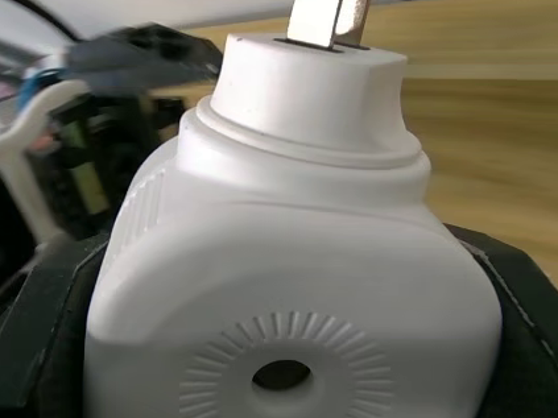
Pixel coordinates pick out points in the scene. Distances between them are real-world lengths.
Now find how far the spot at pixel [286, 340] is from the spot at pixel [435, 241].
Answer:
Approximately 0.9in
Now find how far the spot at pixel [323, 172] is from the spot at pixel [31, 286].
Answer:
Approximately 1.8in
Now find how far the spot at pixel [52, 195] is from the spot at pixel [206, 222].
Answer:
Approximately 5.5in
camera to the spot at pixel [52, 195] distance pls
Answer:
Approximately 7.0in
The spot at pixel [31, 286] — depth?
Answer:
Approximately 2.8in
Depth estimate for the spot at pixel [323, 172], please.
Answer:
Approximately 2.6in
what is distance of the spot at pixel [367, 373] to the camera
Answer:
Approximately 2.8in
